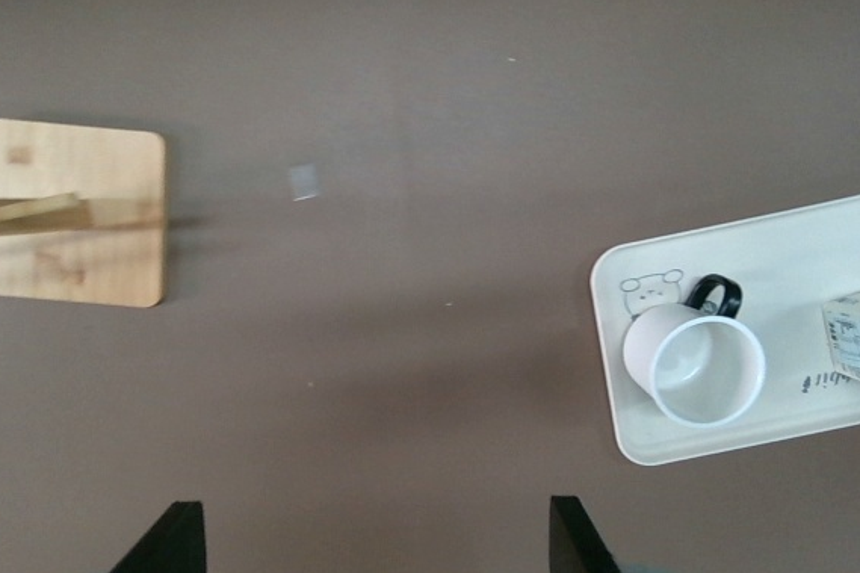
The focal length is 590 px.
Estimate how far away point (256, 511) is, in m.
0.581
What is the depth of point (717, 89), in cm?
52.9
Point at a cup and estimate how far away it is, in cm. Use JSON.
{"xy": [692, 359], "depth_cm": 56.2}
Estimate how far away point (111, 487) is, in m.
0.577
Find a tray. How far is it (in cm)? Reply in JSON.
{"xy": [794, 260], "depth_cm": 54.9}
